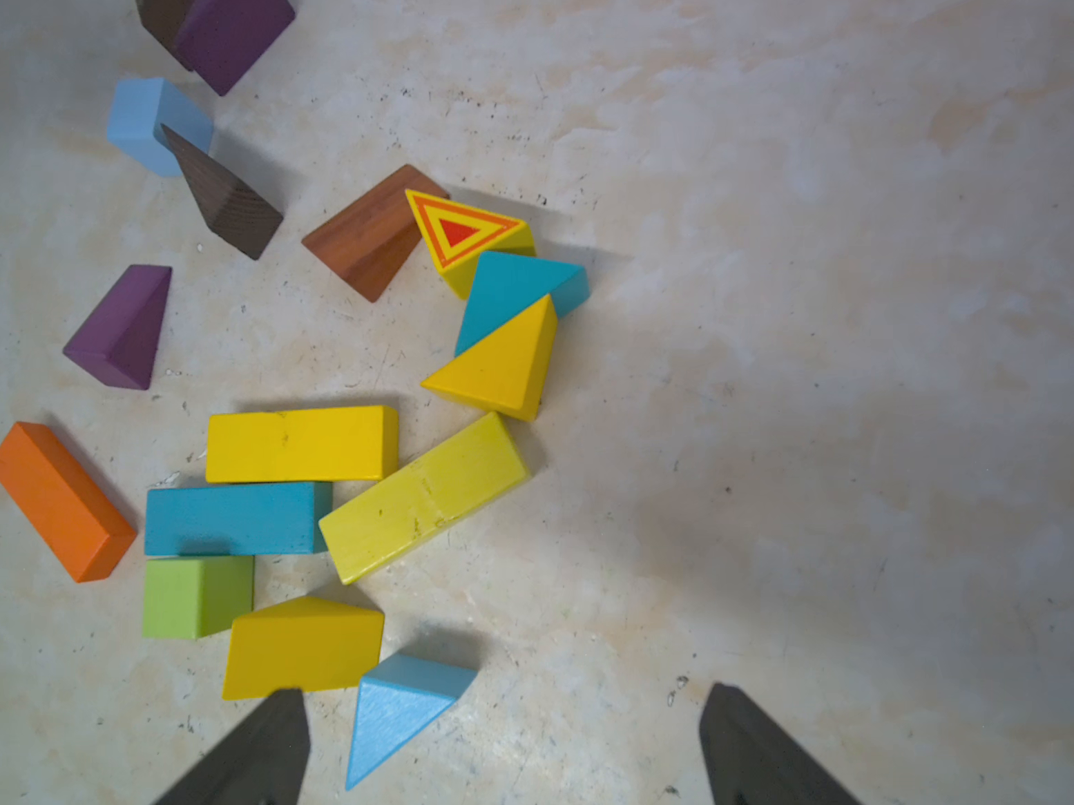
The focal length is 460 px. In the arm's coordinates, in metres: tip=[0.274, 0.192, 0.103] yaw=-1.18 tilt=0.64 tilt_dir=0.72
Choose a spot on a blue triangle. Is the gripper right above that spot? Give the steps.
Blue triangle: at (399, 712)
Going straight down, the gripper lands at: (565, 606)
Offset right in the picture ≈ -0.056 m
Offset up in the picture ≈ -0.032 m
Picture right, in the arm's axes = (cos(yaw), sin(yaw)) = (cos(-1.18), sin(-1.18)) = (0.381, -0.925)
Picture up, in the arm's axes = (-sin(yaw), cos(yaw)) = (0.925, 0.381)
Move = offset right × picture right + offset up × picture up = -0.056 × (0.381, -0.925) + (-0.032) × (0.925, 0.381) = (-0.051, 0.040) m
New position = tip + move = (0.274, 0.192) + (-0.051, 0.040) = (0.223, 0.232) m
Distance to move = √((-0.051)² + 0.040²) = 0.065 m
Lined up (within 0.02 m)? 0.065 ≥ 0.02, so no
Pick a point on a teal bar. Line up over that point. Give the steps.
Teal bar: at (233, 518)
Going straight down, the gripper lands at: (565, 606)
Offset right in the picture ≈ -0.146 m
Offset up in the picture ≈ 0.030 m
Picture right, in the arm's axes = (cos(yaw), sin(yaw)) = (cos(-1.18), sin(-1.18)) = (0.381, -0.925)
Picture up, in the arm's axes = (-sin(yaw), cos(yaw)) = (0.925, 0.381)
Move = offset right × picture right + offset up × picture up = -0.146 × (0.381, -0.925) + 0.030 × (0.925, 0.381) = (-0.028, 0.146) m
New position = tip + move = (0.274, 0.192) + (-0.028, 0.146) = (0.246, 0.338) m
Distance to move = √((-0.028)² + 0.146²) = 0.149 m
Lined up to begin with (within 0.02 m)? 0.149 ≥ 0.02, so no
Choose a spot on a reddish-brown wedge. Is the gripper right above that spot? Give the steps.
Reddish-brown wedge: at (367, 235)
Going straight down, the gripper lands at: (565, 606)
Offset right in the picture ≈ -0.083 m
Offset up in the picture ≈ 0.145 m
Picture right, in the arm's axes = (cos(yaw), sin(yaw)) = (cos(-1.18), sin(-1.18)) = (0.381, -0.925)
Picture up, in the arm's axes = (-sin(yaw), cos(yaw)) = (0.925, 0.381)
Move = offset right × picture right + offset up × picture up = -0.083 × (0.381, -0.925) + 0.145 × (0.925, 0.381) = (0.103, 0.132) m
New position = tip + move = (0.274, 0.192) + (0.103, 0.132) = (0.377, 0.324) m
Distance to move = √(0.103² + 0.132²) = 0.167 m
Lined up (within 0.02 m)? 0.167 ≥ 0.02, so no
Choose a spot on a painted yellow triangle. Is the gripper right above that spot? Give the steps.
Painted yellow triangle: at (465, 231)
Going straight down, the gripper lands at: (565, 606)
Offset right in the picture ≈ -0.034 m
Offset up in the picture ≈ 0.134 m
Picture right, in the arm's axes = (cos(yaw), sin(yaw)) = (cos(-1.18), sin(-1.18)) = (0.381, -0.925)
Picture up, in the arm's axes = (-sin(yaw), cos(yaw)) = (0.925, 0.381)
Move = offset right × picture right + offset up × picture up = -0.034 × (0.381, -0.925) + 0.134 × (0.925, 0.381) = (0.111, 0.083) m
New position = tip + move = (0.274, 0.192) + (0.111, 0.083) = (0.385, 0.275) m
Distance to move = √(0.111² + 0.083²) = 0.139 m
Lined up (within 0.02 m)? 0.139 ≥ 0.02, so no
